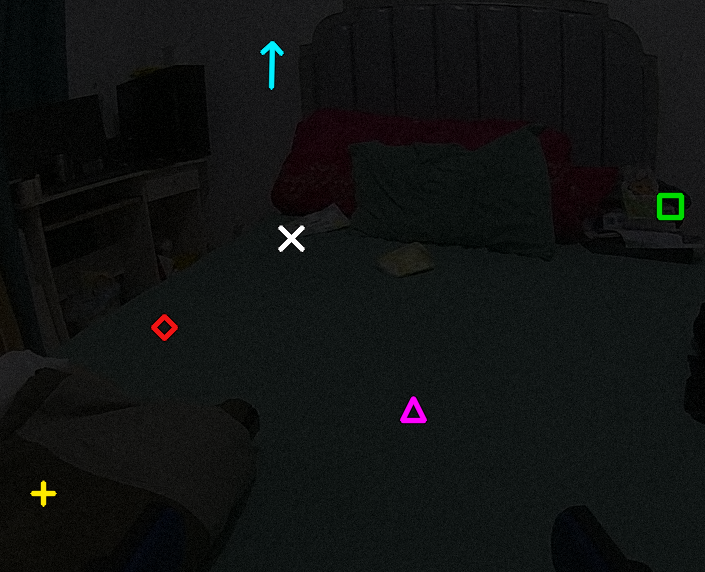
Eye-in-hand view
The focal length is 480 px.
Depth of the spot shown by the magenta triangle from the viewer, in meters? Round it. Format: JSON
{"estimate_m": 0.6}
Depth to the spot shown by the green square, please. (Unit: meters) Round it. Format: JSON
{"estimate_m": 1.3}
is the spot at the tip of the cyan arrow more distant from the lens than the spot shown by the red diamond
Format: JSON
{"estimate": true}
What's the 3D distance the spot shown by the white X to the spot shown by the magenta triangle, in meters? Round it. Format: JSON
{"estimate_m": 1.0}
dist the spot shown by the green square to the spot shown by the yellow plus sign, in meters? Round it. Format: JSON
{"estimate_m": 1.7}
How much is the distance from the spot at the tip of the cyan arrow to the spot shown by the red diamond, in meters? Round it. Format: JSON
{"estimate_m": 1.6}
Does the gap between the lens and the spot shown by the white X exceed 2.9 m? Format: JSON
{"estimate": false}
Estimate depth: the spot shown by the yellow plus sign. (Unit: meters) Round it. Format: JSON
{"estimate_m": 0.3}
